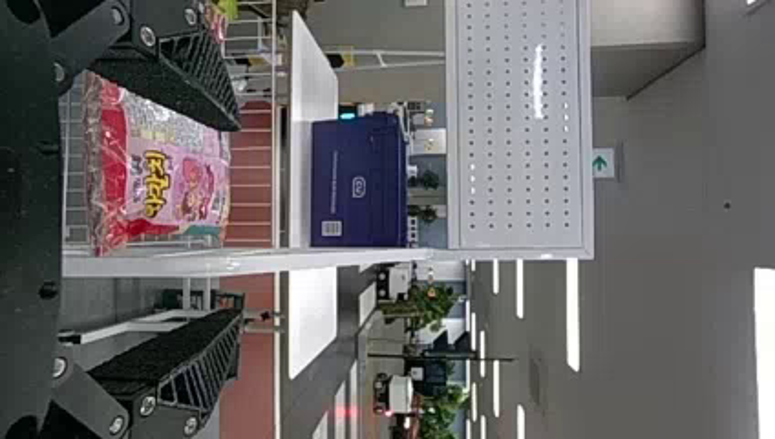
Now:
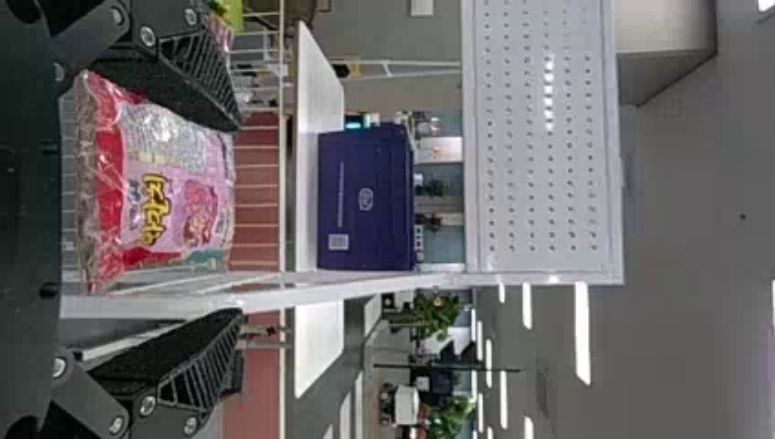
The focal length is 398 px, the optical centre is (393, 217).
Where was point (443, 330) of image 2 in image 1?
[437, 321]
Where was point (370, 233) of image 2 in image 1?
[362, 220]
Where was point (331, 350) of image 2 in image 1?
[325, 334]
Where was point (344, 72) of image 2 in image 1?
[338, 62]
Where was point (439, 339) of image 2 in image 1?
[433, 329]
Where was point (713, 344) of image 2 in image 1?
[696, 330]
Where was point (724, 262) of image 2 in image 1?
[708, 251]
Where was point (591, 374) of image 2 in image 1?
[580, 361]
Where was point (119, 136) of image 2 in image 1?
[123, 114]
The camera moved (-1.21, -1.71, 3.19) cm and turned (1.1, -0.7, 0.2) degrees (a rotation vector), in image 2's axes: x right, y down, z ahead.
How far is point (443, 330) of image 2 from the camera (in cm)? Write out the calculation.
Same point in image 1: (437, 321)
Lens distortion: small
Without the rotation = (437, 321) rotated by (-1.1, 0.7, -0.2) degrees = (443, 329)
Shift in y = 329 - 330 = -1 px, too small to triangulate
Estimated depth ~ 889.8 cm
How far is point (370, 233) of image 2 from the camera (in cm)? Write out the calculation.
Same point in image 1: (362, 220)
Lens distortion: small
Without the rotation = (362, 220) rotated by (-1.1, 0.7, -0.2) degrees = (367, 228)
Shift in y = 228 - 233 = -5 px, too small to triangulate
Estimated depth ~ 137.3 cm
